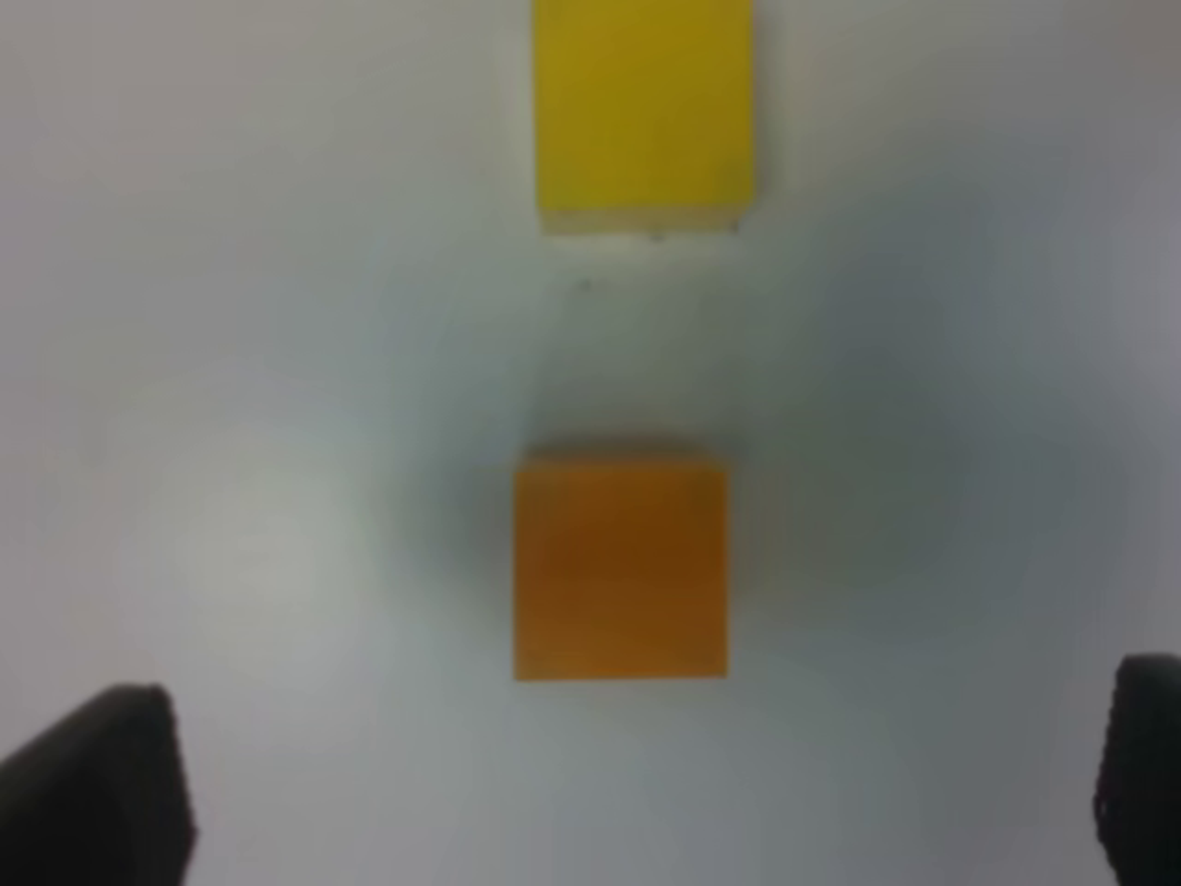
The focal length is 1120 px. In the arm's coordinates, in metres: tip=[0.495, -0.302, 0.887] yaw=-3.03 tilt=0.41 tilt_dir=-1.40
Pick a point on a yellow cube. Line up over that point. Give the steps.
Yellow cube: pixel (641, 82)
Going straight down, the gripper lands at: (602, 619)
Gap right in the image ≈ 0.005 m
Gap up in the image ≈ 0.094 m
Image right, in the arm's axes = (cos(yaw), sin(yaw)) = (cos(-3.03), sin(-3.03)) = (-0.994, -0.111)
Image up, in the arm's axes = (-sin(yaw), cos(yaw)) = (0.111, -0.994)
Move = gap right × image right + gap up × image up = 0.005 × (-0.994, -0.111) + 0.094 × (0.111, -0.994) = (0.005, -0.094) m
New position = tip + move = (0.495, -0.302) + (0.005, -0.094) = (0.500, -0.396) m
Length of the move = √(0.005² + (-0.094)²) = 0.094 m
Lined up before moving (within 0.02 m)? 0.094 ≥ 0.02, so no
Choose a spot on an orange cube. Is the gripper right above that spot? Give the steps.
Orange cube: pixel (620, 536)
Going straight down, the gripper lands at: (602, 619)
Gap right in the image ≈ 0.003 m
Gap up in the image ≈ 0.015 m
Image right, in the arm's axes = (cos(yaw), sin(yaw)) = (cos(-3.03), sin(-3.03)) = (-0.994, -0.111)
Image up, in the arm's axes = (-sin(yaw), cos(yaw)) = (0.111, -0.994)
Move = gap right × image right + gap up × image up = 0.003 × (-0.994, -0.111) + 0.015 × (0.111, -0.994) = (-0.001, -0.015) m
New position = tip + move = (0.495, -0.302) + (-0.001, -0.015) = (0.494, -0.317) m
Length of the move = √((-0.001)² + (-0.015)²) = 0.015 m
Lined up (within 0.02 m)? 0.015 < 0.02, so yes
